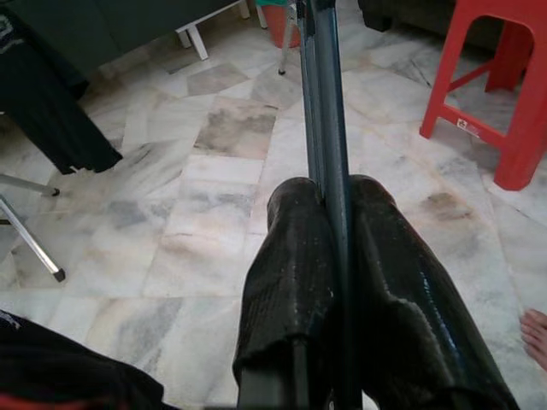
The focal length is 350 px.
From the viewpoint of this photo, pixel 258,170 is 113.1 cm away.
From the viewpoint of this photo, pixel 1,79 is 85.5 cm away.
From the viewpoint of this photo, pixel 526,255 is 75.8 cm away.
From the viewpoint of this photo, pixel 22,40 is 77.6 cm away.
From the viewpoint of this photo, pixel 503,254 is 76.9 cm away.
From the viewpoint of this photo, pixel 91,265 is 105.8 cm away.
